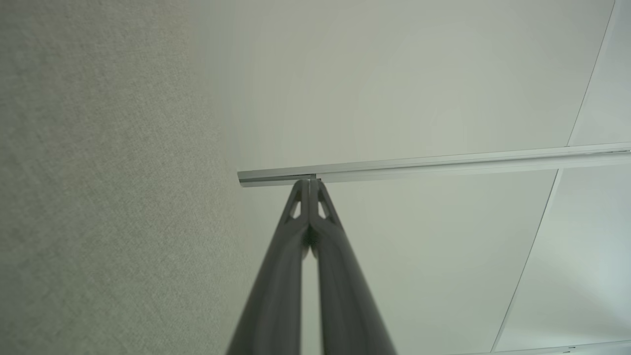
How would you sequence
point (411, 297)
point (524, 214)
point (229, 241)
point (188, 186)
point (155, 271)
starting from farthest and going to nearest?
point (411, 297) > point (524, 214) > point (229, 241) > point (188, 186) > point (155, 271)

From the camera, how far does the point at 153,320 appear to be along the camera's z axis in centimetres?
19.3

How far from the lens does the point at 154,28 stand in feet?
0.758

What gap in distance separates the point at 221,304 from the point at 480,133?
675 millimetres

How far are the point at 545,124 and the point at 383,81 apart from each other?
43.9 centimetres

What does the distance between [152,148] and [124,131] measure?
0.097 ft

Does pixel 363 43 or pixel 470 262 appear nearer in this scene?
pixel 363 43

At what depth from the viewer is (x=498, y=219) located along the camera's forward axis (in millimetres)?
705

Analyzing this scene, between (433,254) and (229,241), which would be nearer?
(229,241)

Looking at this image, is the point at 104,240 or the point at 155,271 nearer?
the point at 104,240

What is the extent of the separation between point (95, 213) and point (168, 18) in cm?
22.3

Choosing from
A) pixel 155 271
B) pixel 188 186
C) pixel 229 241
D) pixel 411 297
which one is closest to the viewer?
pixel 155 271

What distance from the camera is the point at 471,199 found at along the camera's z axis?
2.237ft

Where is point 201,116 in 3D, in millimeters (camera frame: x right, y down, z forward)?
(-147, -71, 310)

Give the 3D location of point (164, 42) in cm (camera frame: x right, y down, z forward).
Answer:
(-15.7, -13.5, 24.7)

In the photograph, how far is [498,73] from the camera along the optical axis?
0.547 meters

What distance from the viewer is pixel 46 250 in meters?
0.124

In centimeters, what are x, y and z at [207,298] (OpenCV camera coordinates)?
(-12.3, 14.7, 27.4)

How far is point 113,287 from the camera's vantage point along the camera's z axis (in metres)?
0.162

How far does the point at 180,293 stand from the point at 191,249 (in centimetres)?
4.3

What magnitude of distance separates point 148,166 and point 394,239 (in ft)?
2.256

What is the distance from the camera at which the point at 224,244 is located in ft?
1.079

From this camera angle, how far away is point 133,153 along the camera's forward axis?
191 millimetres
